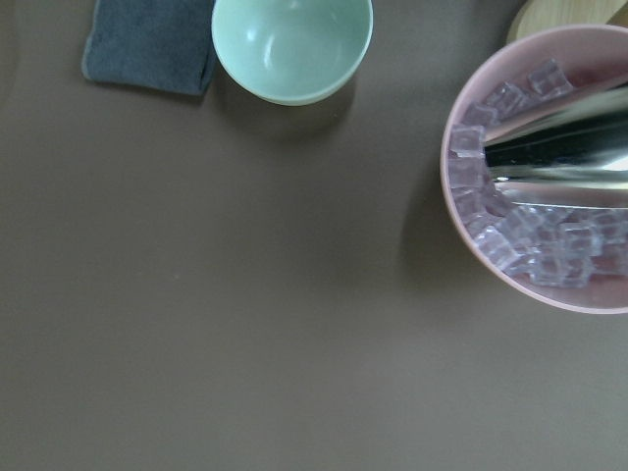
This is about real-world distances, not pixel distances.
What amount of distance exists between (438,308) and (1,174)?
436mm

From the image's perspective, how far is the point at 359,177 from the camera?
41.3 cm

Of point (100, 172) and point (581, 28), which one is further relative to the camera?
point (100, 172)

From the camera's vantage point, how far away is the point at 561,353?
38.5cm

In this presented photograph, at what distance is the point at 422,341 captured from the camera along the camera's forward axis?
396 millimetres

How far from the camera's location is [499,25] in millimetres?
414

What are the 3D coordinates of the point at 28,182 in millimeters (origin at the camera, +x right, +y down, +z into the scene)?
(-278, -51, 440)

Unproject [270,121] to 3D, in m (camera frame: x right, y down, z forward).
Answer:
(-0.042, -0.106, 0.425)

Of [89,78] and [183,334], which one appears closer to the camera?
[183,334]

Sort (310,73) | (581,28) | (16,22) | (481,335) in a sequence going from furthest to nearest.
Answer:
1. (16,22)
2. (310,73)
3. (481,335)
4. (581,28)

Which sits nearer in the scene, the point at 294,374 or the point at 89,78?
the point at 294,374

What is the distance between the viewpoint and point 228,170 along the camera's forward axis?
16.69 inches

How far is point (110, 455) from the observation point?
409mm

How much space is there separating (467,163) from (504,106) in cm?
4.7

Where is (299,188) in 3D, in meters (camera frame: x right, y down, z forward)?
(-0.014, -0.042, 0.417)

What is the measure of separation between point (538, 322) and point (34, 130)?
0.502m

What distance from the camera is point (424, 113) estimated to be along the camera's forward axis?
1.355 feet

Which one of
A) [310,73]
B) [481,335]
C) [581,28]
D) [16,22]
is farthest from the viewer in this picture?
[16,22]

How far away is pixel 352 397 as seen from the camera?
39.6 centimetres

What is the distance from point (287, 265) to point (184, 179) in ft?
0.418

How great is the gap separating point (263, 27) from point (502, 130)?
240 mm

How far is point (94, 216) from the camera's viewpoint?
1.412 ft

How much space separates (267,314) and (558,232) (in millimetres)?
248
